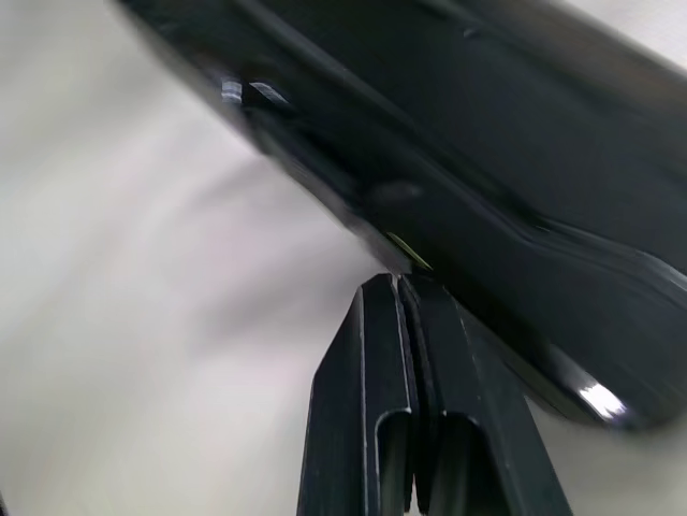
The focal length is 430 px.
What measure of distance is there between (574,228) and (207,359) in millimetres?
103

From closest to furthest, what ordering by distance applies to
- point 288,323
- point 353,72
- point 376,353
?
point 376,353 < point 353,72 < point 288,323

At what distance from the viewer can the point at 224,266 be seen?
0.443ft

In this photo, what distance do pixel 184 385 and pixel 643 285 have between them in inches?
4.63

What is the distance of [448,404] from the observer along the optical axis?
0.06 metres

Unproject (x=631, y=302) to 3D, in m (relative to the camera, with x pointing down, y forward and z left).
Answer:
(0.008, 0.075, -0.053)

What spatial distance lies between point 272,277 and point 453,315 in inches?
2.88

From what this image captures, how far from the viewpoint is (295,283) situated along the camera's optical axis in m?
0.13

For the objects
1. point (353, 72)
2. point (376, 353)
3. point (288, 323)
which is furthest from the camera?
point (288, 323)

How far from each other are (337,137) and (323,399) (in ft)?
0.18

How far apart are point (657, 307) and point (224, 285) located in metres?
0.11

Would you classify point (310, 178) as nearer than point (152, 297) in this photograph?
Yes

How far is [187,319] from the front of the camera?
0.433ft

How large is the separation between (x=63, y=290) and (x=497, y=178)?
0.451ft

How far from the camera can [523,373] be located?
0.262 feet

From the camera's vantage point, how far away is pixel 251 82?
3.99 inches

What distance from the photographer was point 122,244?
0.14 meters

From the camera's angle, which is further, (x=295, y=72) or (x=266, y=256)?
(x=266, y=256)

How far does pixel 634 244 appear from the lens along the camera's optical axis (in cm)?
7.7

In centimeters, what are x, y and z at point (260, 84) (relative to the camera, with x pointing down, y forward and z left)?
(-4.1, 10.0, 1.9)

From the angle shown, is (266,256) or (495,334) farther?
(266,256)

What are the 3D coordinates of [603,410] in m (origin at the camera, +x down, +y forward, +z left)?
(0.027, 0.073, -0.046)

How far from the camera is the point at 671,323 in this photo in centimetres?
7.6
